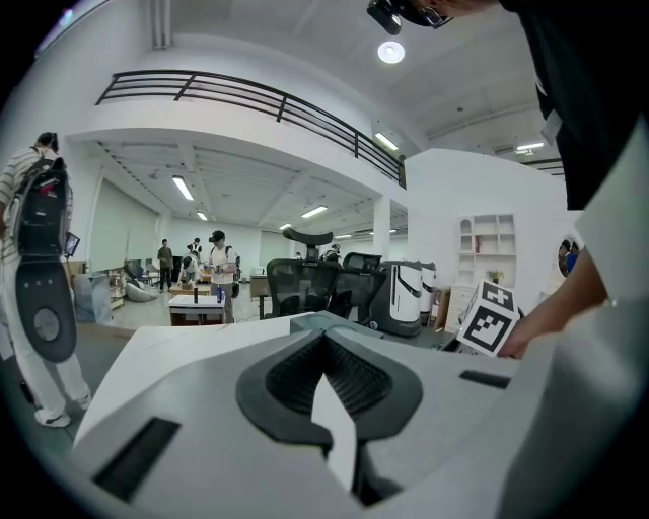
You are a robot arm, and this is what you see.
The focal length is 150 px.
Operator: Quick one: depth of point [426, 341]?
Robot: roughly 1.811 meters
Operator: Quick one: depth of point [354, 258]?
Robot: roughly 1.225 meters
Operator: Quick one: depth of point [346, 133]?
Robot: roughly 2.475 meters
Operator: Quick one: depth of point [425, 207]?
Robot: roughly 2.904 meters
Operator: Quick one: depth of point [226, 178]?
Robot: roughly 2.700 meters
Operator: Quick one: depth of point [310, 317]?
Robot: roughly 0.463 meters
